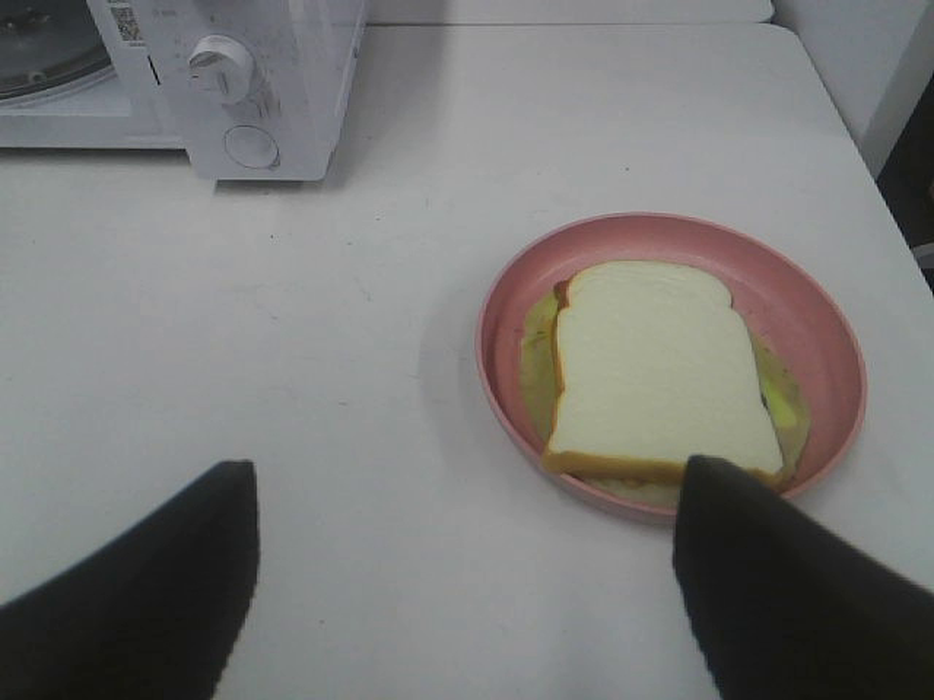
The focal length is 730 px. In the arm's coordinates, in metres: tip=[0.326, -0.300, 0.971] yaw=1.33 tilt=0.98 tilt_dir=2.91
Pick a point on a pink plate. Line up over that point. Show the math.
Pink plate: pixel (825, 327)
Spot straight below the gripper: below the picture
Offset right in the picture ≈ 0.205 m
Offset up in the picture ≈ 0.191 m
Picture right, in the arm's axes = (cos(yaw), sin(yaw)) = (cos(1.33), sin(1.33)) = (0.238, 0.971)
Picture up, in the arm's axes = (-sin(yaw), cos(yaw)) = (-0.971, 0.238)
Move = offset right × picture right + offset up × picture up = 0.205 × (0.238, 0.971) + 0.191 × (-0.971, 0.238) = (-0.137, 0.245) m
Goal = tip + move = (0.326, -0.300) + (-0.137, 0.245) = (0.189, -0.055) m
Length of the move = √((-0.137)² + 0.245²) = 0.281 m
Lined up already (within 0.02 m)? 0.281 ≥ 0.02, so no
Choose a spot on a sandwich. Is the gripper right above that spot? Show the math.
Sandwich: pixel (657, 372)
Spot straight below the gripper: below the picture
Offset right in the picture ≈ 0.097 m
Offset up in the picture ≈ 0.145 m
Picture right, in the arm's axes = (cos(yaw), sin(yaw)) = (cos(1.33), sin(1.33)) = (0.238, 0.971)
Picture up, in the arm's axes = (-sin(yaw), cos(yaw)) = (-0.971, 0.238)
Move = offset right × picture right + offset up × picture up = 0.097 × (0.238, 0.971) + 0.145 × (-0.971, 0.238) = (-0.118, 0.129) m
Goal = tip + move = (0.326, -0.300) + (-0.118, 0.129) = (0.208, -0.171) m
Length of the move = √((-0.118)² + 0.129²) = 0.175 m
Lined up (within 0.02 m)? 0.175 ≥ 0.02, so no
